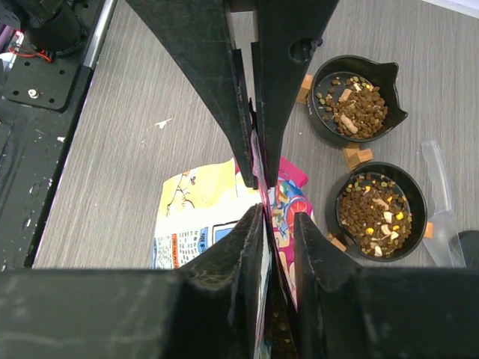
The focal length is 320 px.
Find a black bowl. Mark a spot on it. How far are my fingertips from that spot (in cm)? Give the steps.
Where the fingertips would meet: at (279, 217), depth ≈ 14.9 cm
Black bowl: at (346, 66), depth ≈ 46.3 cm
Ahead = object depth - fingertip depth = 46.3 - 14.9 = 31.4 cm
Right of the fingertips ≈ 9.0 cm
Down from the fingertips ≈ -18.0 cm
Straight-line distance = √(ahead² + right² + down²) = √(31.4² + 9.0² + (-18.0)²) = 37.3 cm
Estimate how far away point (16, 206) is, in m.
0.375
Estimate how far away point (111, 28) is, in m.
0.443
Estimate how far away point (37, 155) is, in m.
0.390
